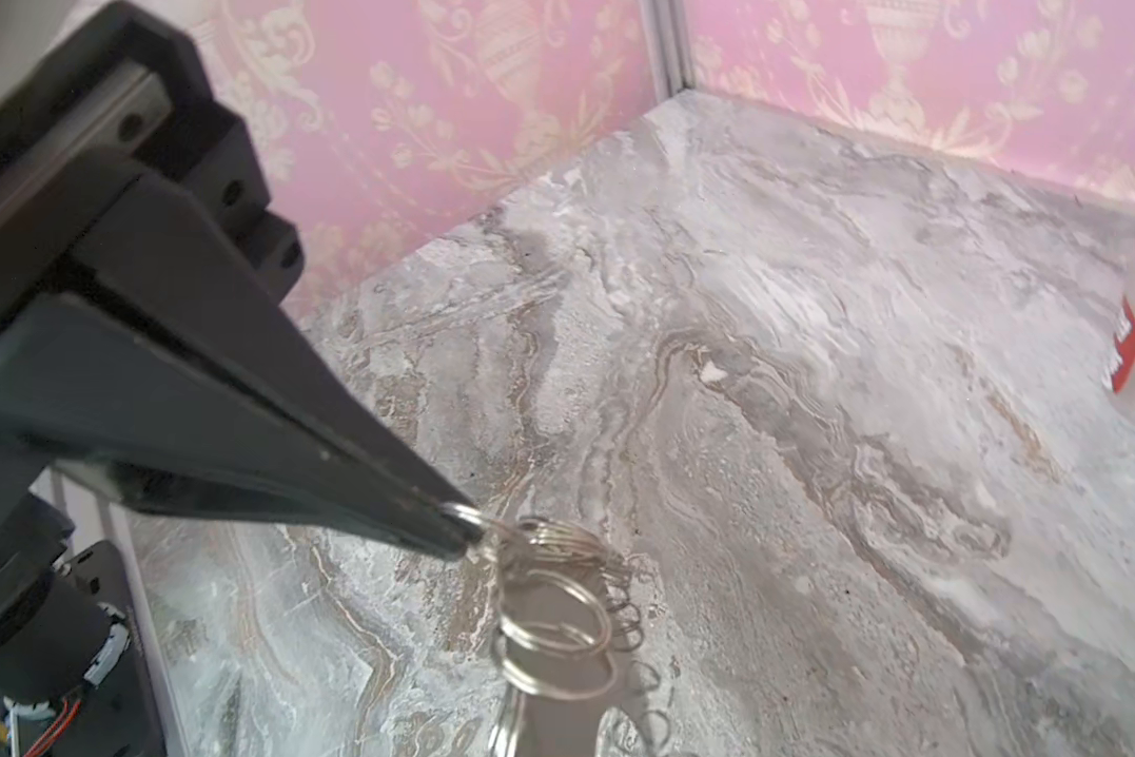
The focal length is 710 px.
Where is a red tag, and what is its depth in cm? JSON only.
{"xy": [1128, 323], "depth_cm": 39.5}
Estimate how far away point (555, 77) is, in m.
0.834
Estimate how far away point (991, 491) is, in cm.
40.5
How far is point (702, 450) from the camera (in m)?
0.472
